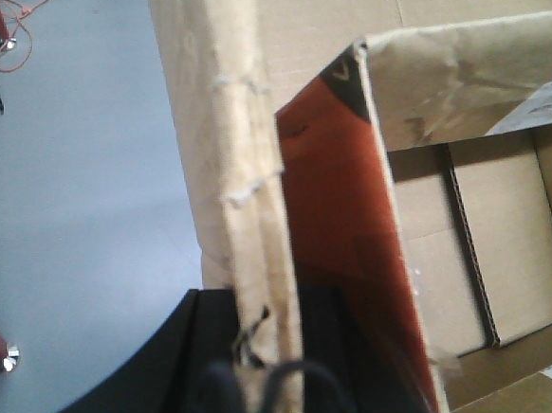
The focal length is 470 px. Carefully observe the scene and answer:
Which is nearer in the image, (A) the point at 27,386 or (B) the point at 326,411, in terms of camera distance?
(B) the point at 326,411

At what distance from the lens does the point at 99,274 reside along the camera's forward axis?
1221 millimetres

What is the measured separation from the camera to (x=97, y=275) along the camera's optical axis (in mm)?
1216

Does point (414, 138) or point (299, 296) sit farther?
point (414, 138)

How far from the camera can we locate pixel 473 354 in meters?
0.308

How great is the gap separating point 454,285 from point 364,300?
0.594 feet

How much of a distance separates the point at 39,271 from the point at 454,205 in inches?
44.99

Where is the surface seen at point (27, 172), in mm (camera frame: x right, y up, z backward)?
(-666, 90, -1229)

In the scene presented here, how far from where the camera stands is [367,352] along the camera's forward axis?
0.298 ft

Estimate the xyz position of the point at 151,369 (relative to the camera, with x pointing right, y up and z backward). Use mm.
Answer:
(-21, -28, -81)

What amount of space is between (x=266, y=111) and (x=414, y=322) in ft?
0.242

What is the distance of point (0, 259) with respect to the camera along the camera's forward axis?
3.906 feet

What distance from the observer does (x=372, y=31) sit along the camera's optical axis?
0.296 metres

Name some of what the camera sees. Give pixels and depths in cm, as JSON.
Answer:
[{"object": "large cardboard box", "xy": [218, 119], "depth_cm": 9.0}, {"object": "smaller open box", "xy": [494, 253], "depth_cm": 31.3}, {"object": "grey floor", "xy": [78, 167], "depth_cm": 125.6}]

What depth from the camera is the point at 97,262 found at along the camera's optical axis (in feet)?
3.997

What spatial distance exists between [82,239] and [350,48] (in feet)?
3.960

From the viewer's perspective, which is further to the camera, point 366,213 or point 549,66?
point 549,66

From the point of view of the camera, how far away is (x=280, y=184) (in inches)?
3.60
